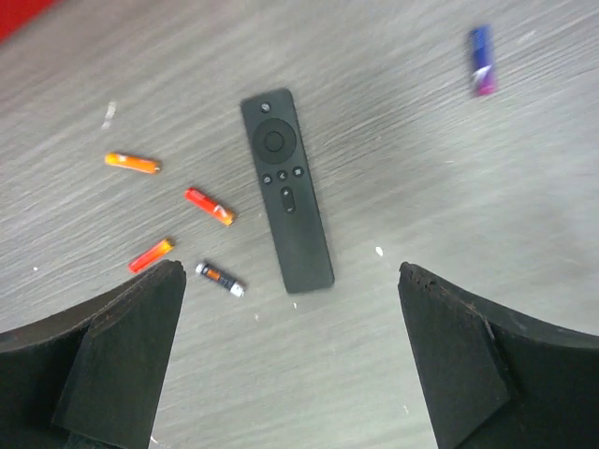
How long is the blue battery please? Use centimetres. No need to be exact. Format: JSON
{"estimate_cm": 4}
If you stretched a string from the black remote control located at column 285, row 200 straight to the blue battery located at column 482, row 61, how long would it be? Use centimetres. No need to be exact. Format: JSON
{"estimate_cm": 16}
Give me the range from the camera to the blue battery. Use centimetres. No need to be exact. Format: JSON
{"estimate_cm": 24}
